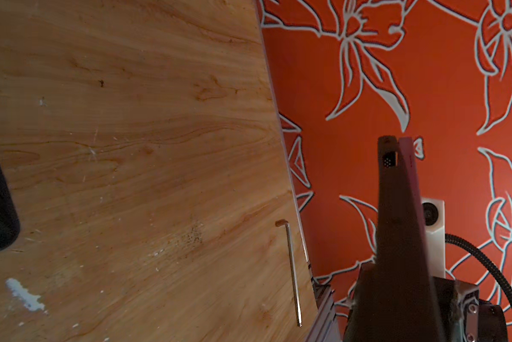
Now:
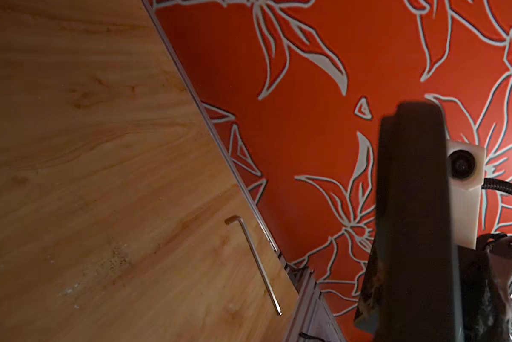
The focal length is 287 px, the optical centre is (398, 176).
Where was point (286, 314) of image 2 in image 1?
[304, 327]
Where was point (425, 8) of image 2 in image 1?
[494, 71]
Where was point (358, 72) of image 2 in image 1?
[420, 114]
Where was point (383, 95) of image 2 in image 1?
[438, 140]
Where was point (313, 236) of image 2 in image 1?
[342, 256]
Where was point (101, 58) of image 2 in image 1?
[221, 63]
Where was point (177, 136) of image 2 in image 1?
[257, 138]
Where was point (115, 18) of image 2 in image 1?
[237, 32]
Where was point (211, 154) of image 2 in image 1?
[277, 159]
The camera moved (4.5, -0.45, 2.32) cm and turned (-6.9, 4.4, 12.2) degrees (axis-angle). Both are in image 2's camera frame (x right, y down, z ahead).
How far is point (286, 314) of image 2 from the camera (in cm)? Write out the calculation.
In image 1: (304, 327)
Lens distortion: small, but non-square pixels can throw off triangulation
Depth ≈ 54.8 cm
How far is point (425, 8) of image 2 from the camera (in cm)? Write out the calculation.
In image 1: (494, 71)
Lens distortion: small, but non-square pixels can throw off triangulation
Depth ≈ 51.9 cm
